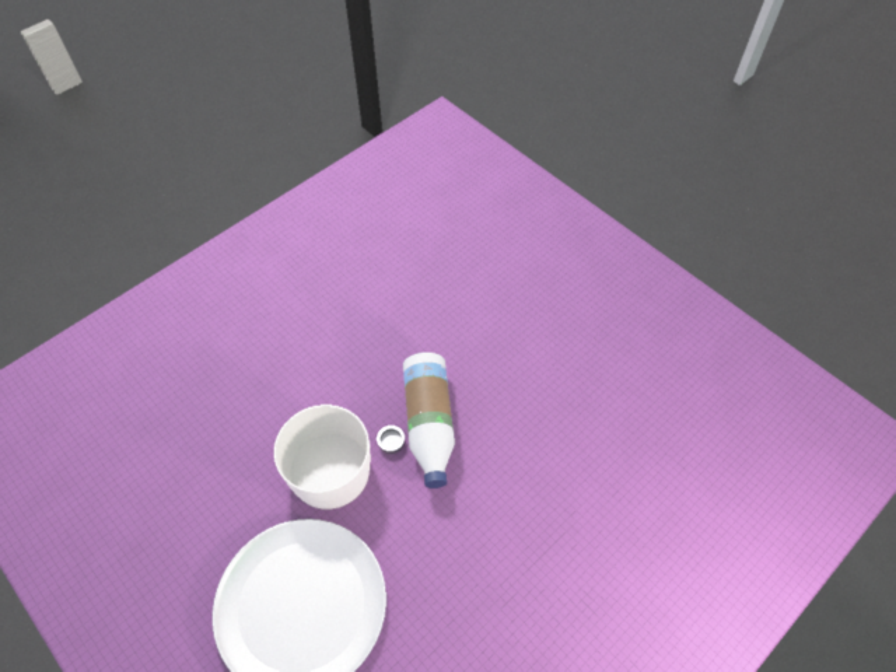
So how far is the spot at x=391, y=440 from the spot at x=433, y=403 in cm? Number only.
8.7
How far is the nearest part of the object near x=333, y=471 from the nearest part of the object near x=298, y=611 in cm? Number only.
1.8
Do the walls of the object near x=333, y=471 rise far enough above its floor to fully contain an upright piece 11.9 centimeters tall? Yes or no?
No
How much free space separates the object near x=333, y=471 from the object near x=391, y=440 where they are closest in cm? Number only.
1.9
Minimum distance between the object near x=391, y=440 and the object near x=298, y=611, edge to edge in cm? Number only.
12.0
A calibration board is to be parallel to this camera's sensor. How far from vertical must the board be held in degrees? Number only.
57
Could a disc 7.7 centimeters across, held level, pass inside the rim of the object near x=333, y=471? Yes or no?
Yes
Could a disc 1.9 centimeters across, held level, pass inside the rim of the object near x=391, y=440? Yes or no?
Yes
